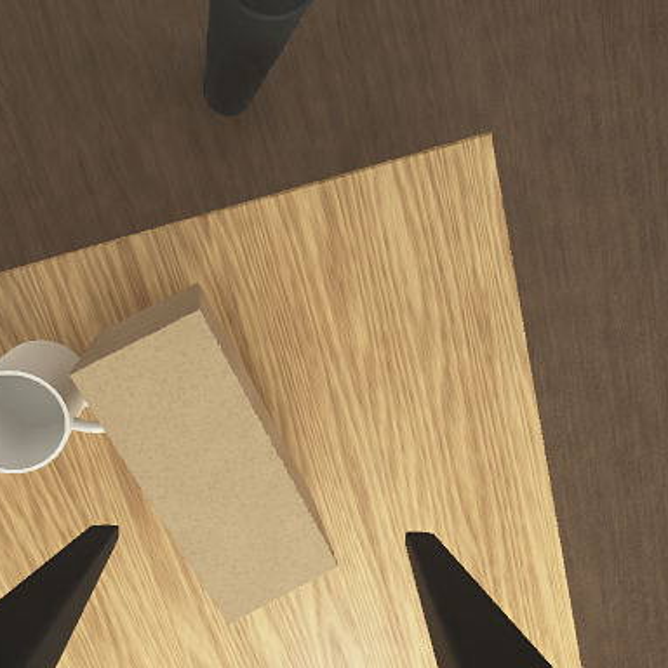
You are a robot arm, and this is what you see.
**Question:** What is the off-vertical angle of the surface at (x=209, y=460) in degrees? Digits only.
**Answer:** 90

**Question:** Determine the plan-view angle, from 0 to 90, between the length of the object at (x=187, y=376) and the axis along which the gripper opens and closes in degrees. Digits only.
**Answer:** 63

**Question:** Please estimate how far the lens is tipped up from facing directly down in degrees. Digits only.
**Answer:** 19

